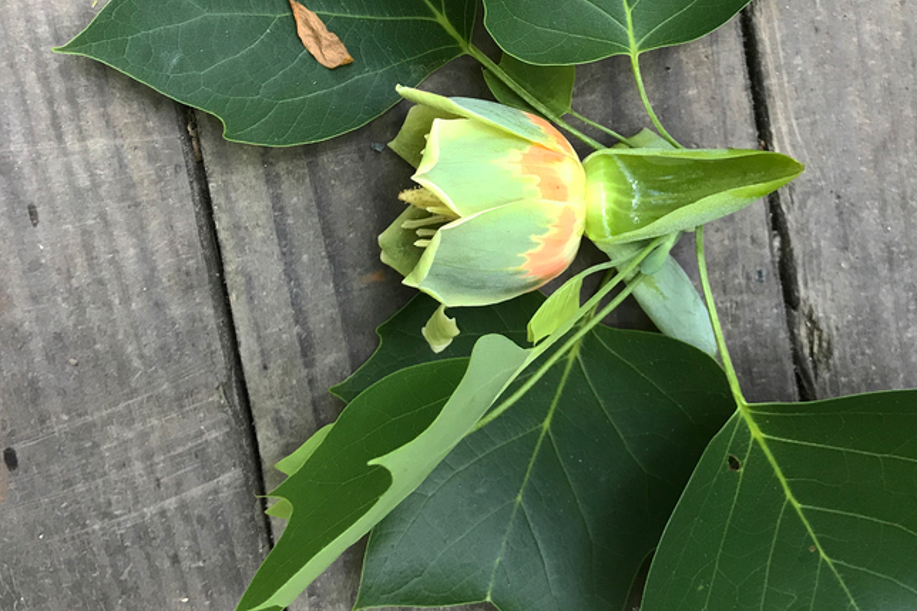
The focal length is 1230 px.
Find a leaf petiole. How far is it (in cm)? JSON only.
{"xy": [584, 328], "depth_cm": 30.4}
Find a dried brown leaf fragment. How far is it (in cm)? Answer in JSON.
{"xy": [319, 37], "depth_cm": 30.3}
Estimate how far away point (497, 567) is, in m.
0.312
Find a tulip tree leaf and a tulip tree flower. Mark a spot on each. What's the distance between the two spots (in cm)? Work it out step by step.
Tulip tree leaf: at (558, 494), depth ~ 31.3 cm
Tulip tree flower: at (541, 201), depth ~ 28.6 cm
Gap across the image ~ 7.4 cm
Depth gap = 31.3 - 28.6 = 2.7 cm
Total distance = sqrt(gap across the image**2 + depth gap**2) = sqrt(7.4**2 + 2.7**2) = 7.9 cm
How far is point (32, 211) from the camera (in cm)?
31.0
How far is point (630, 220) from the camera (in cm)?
29.3
